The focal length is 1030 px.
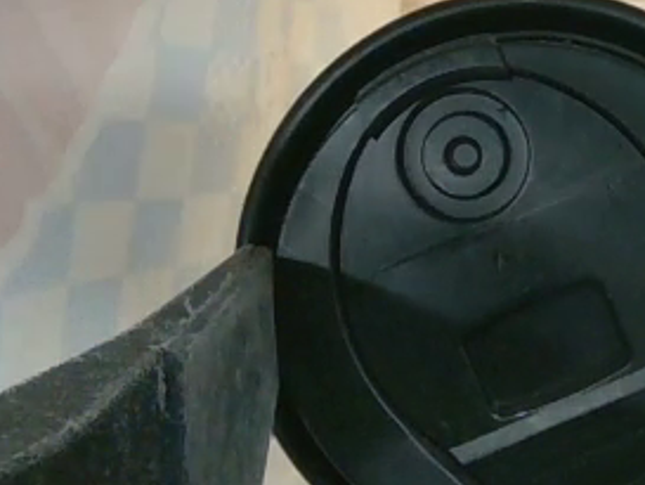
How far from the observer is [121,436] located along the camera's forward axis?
0.315 feet

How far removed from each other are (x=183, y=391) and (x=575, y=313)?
0.056m

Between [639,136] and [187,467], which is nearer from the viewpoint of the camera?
[187,467]

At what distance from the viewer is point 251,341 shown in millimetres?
132

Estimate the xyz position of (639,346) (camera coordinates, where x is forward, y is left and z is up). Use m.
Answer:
(0.136, -0.043, -0.014)

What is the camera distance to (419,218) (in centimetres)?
14.2

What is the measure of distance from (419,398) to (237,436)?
0.029 m

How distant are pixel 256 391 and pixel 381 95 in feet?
0.138

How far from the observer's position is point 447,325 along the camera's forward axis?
0.467 ft

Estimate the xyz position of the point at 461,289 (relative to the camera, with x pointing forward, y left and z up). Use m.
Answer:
(0.141, -0.019, -0.006)

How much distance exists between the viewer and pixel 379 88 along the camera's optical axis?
141 millimetres

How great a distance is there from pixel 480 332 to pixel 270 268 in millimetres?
30

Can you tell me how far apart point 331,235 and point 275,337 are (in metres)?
0.016

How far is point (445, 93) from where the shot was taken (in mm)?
139

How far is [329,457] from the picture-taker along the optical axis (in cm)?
14.9

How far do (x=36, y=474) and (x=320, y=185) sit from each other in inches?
2.76

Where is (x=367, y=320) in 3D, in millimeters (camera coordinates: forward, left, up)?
(145, -7, -11)

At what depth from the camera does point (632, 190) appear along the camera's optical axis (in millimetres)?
134

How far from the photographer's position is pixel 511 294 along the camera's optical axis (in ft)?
0.458
